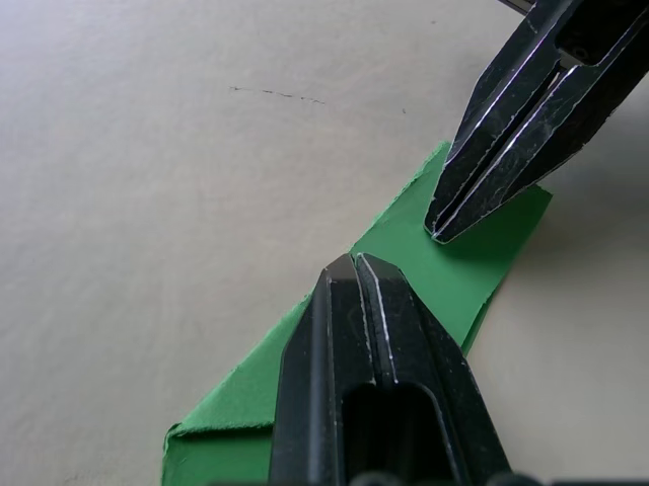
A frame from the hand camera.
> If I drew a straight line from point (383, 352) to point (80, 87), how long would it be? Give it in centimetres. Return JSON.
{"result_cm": 12.8}
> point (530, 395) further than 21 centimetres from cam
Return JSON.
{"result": false}
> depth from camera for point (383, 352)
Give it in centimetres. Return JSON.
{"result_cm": 6.2}
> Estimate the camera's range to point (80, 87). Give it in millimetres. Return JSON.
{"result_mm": 127}
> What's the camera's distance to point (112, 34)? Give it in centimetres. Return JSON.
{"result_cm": 14.1}
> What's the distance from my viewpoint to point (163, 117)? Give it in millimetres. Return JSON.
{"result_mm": 123}
